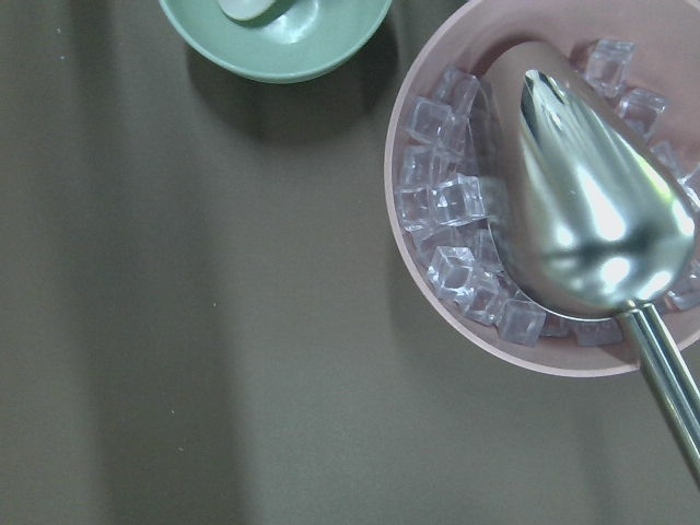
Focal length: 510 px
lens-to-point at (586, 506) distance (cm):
34.6
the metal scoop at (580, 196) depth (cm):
24.1
